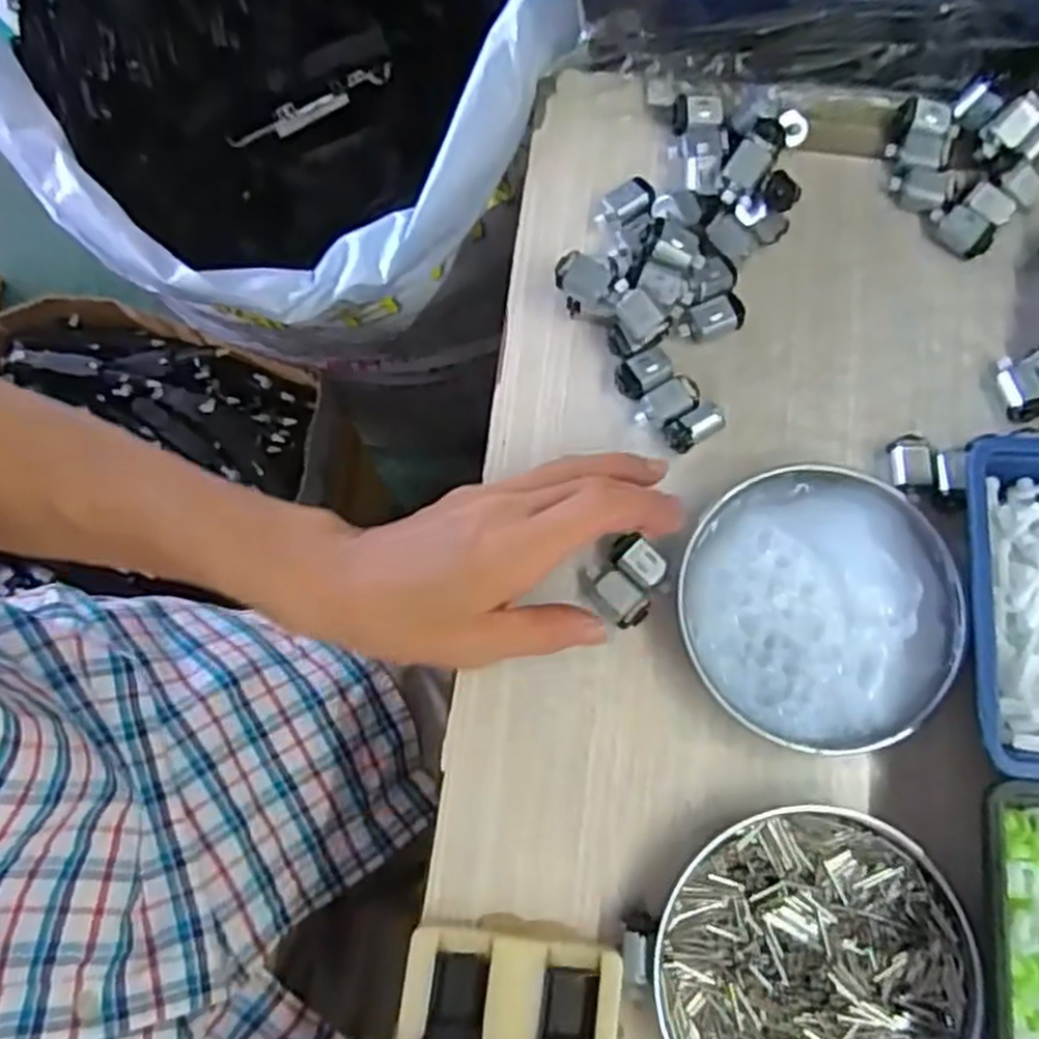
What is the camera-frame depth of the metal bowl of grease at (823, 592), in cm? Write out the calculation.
Edge pixels: (677, 610), (967, 610)
Real size across the view ≈ 13.7 cm
Apparent size = 967 - 677 = 290 px
Focal length ≈ 810 px
Distance = focal length * real size / apparent size = 810 * 13.7 / 290 = 38.3 cm
